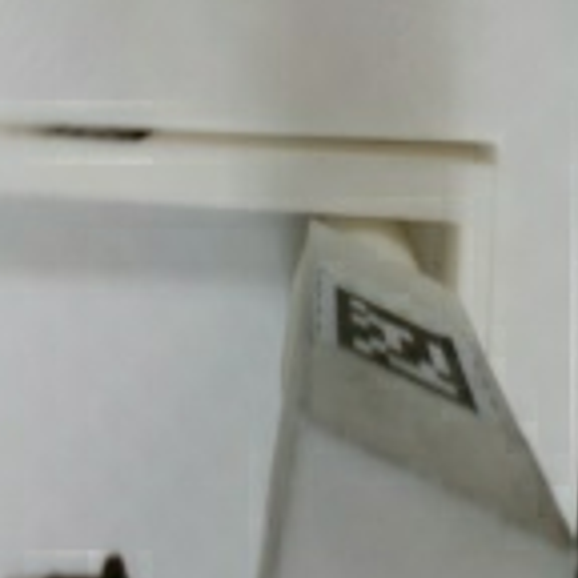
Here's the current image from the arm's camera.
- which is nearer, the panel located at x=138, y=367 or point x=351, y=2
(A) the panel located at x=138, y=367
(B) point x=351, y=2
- B
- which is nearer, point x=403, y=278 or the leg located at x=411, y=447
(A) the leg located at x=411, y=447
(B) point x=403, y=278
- A
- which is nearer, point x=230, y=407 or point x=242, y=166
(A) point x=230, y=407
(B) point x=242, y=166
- B
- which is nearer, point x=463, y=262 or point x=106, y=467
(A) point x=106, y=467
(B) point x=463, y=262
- B
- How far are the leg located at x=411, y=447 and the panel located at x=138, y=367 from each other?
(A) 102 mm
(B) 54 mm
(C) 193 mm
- A
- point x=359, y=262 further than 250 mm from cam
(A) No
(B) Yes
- A
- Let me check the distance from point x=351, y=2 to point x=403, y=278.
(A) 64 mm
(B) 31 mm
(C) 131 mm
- B
